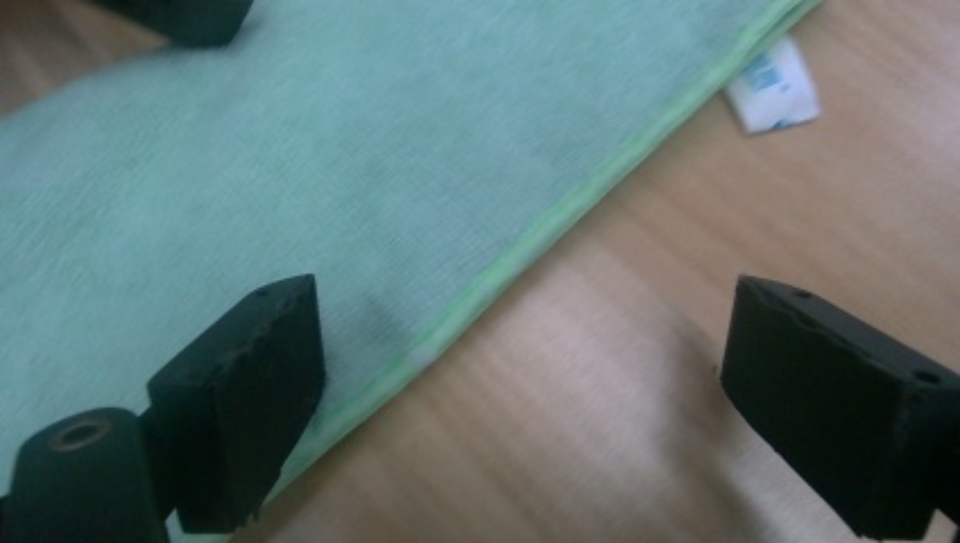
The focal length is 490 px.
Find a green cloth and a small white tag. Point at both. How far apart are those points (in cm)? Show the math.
Green cloth: at (379, 150), depth ≈ 12.5 cm
Small white tag: at (770, 93), depth ≈ 13.0 cm
Difference across the image ≈ 10.5 cm
Depth difference = 13.0 - 12.5 = 0.5 cm
Total distance = sqrt(difference across the image^2 + depth difference^2) = sqrt(10.5^2 + 0.5^2) = 10.5 cm
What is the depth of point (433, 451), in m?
0.10
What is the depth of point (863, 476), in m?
0.06
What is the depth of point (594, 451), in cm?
10.0
